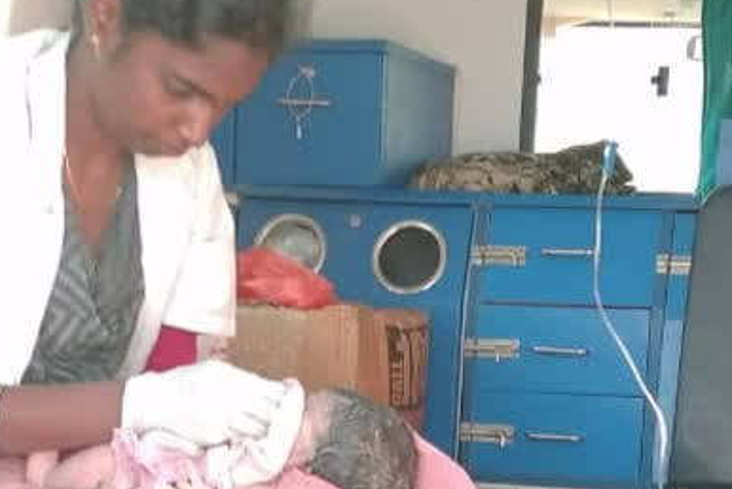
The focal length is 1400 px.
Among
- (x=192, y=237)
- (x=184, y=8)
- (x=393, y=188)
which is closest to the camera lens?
(x=184, y=8)

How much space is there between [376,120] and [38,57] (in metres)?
1.94

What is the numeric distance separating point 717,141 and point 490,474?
1.11m

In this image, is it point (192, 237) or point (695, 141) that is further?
point (695, 141)

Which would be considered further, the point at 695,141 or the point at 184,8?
the point at 695,141

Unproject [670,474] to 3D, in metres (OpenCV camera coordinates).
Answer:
(0.71, 0.54, 3.24)

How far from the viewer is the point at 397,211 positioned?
147 inches

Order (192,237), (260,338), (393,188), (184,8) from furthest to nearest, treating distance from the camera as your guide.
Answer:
(393,188), (260,338), (192,237), (184,8)

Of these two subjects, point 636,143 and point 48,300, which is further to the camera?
point 636,143

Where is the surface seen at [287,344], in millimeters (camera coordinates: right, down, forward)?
(-179, 226, 3182)

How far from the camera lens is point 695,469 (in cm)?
318

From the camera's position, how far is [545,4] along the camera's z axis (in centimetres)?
441

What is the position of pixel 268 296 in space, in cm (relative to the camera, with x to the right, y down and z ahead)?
(-23, 12, 324)

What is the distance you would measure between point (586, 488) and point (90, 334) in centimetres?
197

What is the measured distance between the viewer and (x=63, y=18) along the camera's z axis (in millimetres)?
3485

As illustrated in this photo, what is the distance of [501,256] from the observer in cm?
367

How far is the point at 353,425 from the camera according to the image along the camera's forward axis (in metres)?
1.95

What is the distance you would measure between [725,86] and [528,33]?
0.63m

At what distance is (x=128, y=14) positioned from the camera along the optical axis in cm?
178

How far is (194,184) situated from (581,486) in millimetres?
1841

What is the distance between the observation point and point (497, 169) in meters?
3.86

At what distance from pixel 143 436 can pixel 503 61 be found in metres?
2.84

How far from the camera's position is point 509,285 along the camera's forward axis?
368 cm
